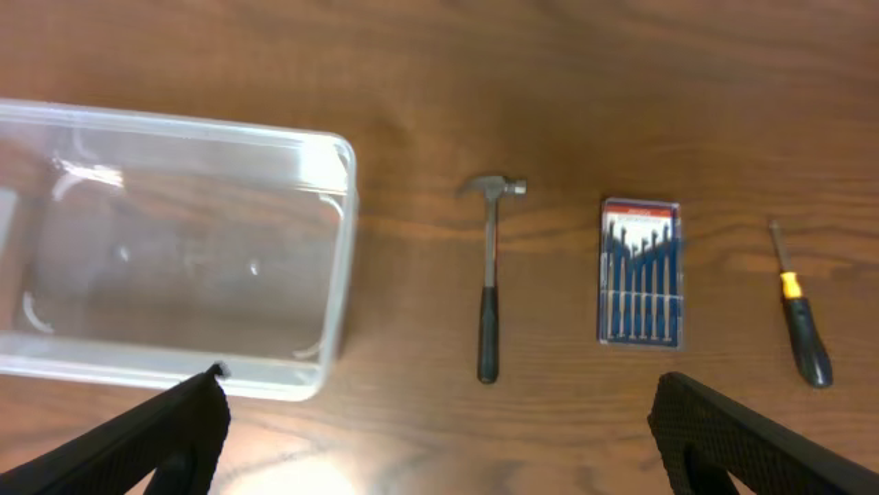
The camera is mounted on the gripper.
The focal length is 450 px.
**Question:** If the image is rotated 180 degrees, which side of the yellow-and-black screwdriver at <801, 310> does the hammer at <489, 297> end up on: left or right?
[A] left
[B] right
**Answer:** [B]

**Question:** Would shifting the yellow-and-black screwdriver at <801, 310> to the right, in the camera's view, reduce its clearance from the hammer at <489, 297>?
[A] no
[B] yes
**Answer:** [A]

